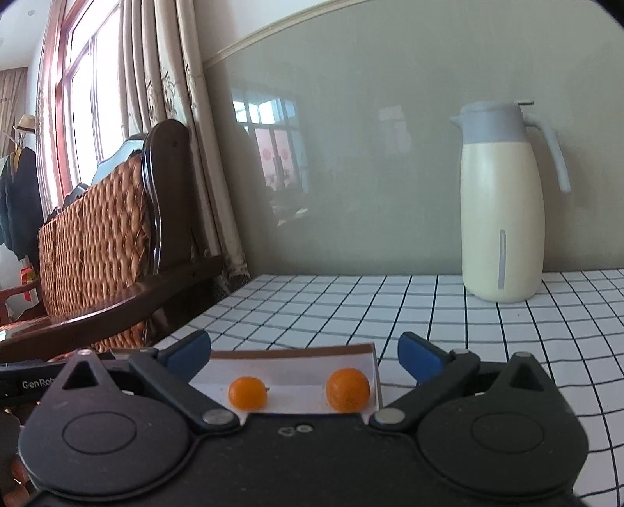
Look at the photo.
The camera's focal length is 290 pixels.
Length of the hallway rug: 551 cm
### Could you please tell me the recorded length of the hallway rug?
551 cm

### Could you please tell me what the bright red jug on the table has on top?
A grey lid, but the jug is cream.

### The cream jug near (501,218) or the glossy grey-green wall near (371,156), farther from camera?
glossy grey-green wall

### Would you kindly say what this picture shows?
It shows a gripper's view of a room, with two orange fruits in a shallow box and a jug on a gridded table, beside a wooden sofa.

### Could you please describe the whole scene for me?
A black gripper with blue pads reaches toward a shallow white box holding two orange fruits on a table with a white and black grid pattern. A cream jug with a grey lid and handle stands further back against a glossy wall. On the left are a wooden sofa with a brown woven-look back, long curtains and a bright window.

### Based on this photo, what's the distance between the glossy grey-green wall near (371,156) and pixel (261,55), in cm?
34.3

